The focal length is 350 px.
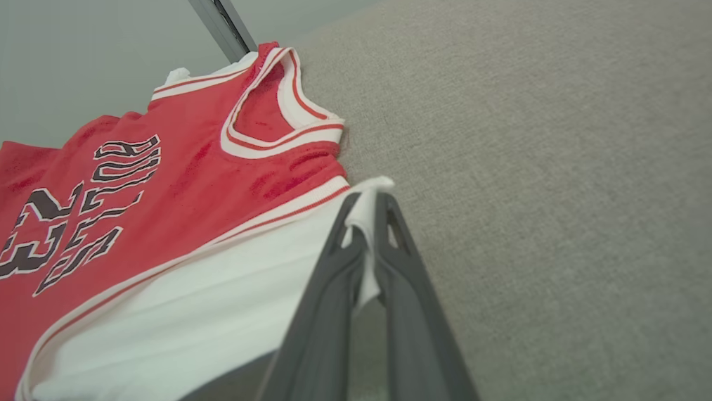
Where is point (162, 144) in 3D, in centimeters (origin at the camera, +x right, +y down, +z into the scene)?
(-15.9, -4.6, 28.8)

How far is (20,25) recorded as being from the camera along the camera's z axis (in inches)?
24.10

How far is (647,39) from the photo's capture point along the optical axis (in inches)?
7.26

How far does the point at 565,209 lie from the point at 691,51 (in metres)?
0.126

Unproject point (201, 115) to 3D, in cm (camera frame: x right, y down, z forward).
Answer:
(-13.2, -7.3, 29.8)

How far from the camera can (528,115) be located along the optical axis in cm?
17.8

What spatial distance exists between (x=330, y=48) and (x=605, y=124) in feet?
0.837

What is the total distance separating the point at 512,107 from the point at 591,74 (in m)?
0.048

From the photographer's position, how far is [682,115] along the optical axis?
0.145 m

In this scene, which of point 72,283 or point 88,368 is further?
point 72,283

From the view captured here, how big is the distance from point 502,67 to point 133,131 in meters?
0.326

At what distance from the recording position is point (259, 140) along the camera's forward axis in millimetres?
238

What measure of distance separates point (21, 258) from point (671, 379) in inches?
14.16

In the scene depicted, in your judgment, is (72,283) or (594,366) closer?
(594,366)

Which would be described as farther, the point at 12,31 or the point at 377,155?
the point at 12,31

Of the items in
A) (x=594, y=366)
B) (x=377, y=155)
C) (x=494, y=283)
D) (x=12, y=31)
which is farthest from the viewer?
(x=12, y=31)

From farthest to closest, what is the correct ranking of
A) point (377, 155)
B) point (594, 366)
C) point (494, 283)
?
point (377, 155)
point (494, 283)
point (594, 366)

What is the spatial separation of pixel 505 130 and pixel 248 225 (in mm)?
142

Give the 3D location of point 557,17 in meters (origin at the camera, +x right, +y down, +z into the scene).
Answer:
(0.143, -0.130, 0.231)

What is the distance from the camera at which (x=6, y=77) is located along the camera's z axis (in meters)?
0.667

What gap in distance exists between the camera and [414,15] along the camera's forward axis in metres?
0.319

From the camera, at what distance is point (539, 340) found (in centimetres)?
11.8

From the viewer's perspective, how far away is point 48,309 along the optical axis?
0.192 m
